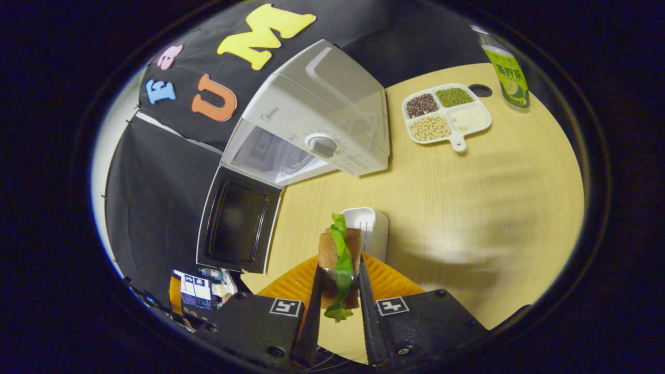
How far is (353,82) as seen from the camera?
239 millimetres

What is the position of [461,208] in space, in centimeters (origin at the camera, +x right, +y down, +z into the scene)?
(16.2, 2.5, 16.5)

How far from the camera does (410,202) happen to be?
22.7cm

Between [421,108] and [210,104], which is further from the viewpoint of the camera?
[210,104]

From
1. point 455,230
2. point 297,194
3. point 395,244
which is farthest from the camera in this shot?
point 297,194

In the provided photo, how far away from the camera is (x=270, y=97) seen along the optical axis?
0.143m

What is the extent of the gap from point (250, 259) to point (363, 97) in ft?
1.924

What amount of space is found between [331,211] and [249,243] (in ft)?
1.063

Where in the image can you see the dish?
[371, 226]

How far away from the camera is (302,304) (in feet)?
0.208

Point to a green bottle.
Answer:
(506, 67)

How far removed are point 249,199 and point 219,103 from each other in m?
0.622

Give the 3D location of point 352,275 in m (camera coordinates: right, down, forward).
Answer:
(0.014, 0.069, 0.107)

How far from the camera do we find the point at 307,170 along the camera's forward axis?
411 millimetres

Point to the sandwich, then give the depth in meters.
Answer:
(332,250), 0.124 meters

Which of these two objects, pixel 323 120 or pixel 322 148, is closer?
pixel 323 120

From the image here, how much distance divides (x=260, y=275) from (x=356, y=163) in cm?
57.5

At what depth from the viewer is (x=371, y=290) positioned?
8.1cm

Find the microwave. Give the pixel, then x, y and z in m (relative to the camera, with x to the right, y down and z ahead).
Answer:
(312, 119), at (-0.024, -0.094, 0.177)

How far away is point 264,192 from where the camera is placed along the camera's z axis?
0.519m

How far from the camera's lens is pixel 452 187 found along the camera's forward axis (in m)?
0.183
